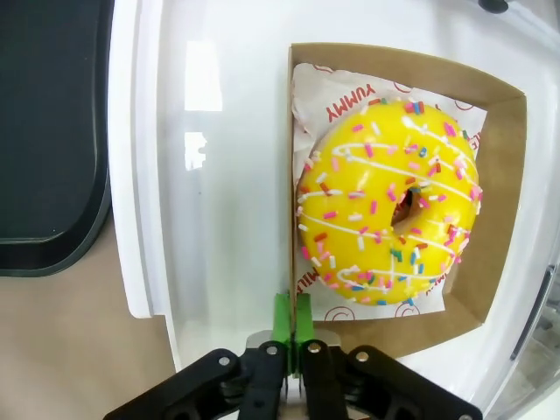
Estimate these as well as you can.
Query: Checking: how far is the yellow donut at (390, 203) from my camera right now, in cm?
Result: Approximately 11.4 centimetres
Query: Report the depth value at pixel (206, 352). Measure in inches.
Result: Approximately 6.0 inches
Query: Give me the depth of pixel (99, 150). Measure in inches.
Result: Approximately 4.9 inches
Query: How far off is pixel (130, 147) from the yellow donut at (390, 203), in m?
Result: Approximately 0.100 metres
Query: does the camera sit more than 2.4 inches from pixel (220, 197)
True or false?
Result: True
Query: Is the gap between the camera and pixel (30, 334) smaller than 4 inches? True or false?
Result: False
